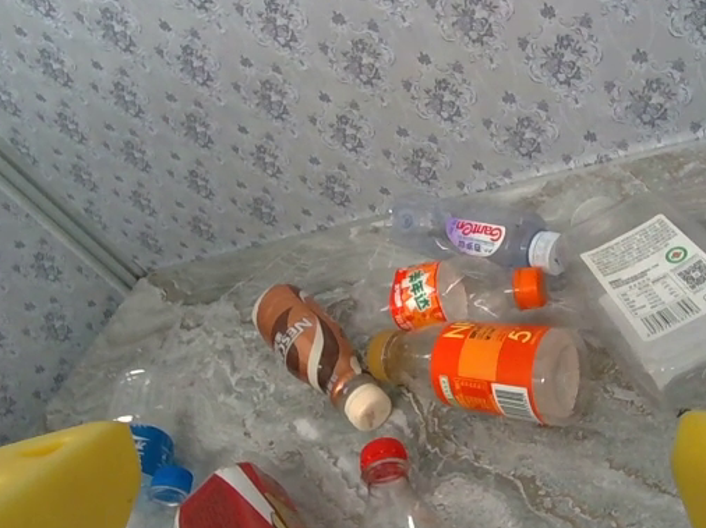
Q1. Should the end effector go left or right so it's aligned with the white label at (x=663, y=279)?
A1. right

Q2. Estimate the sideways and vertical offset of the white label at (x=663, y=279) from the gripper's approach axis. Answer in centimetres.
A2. 15.7 centimetres to the right, 8.8 centimetres down

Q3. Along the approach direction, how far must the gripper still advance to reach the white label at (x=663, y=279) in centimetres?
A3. ~21.1 centimetres

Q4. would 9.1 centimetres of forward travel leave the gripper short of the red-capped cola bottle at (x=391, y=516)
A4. yes

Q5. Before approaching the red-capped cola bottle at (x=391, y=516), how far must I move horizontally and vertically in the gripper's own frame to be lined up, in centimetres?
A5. 0.5 centimetres to the left, 20.4 centimetres down

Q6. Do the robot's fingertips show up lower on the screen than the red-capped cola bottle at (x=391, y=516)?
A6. no

